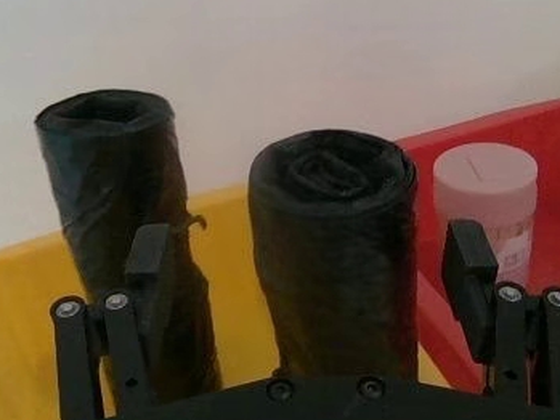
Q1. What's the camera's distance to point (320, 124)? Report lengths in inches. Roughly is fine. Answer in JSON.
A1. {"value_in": 18}

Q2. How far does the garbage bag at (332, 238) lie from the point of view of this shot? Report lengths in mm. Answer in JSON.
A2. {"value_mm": 163}

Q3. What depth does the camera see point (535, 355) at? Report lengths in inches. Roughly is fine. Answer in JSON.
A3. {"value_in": 6}

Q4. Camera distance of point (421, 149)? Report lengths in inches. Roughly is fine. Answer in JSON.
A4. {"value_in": 16}

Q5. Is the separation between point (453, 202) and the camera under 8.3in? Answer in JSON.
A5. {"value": false}

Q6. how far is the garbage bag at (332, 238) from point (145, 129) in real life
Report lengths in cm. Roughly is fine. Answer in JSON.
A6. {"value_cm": 10}

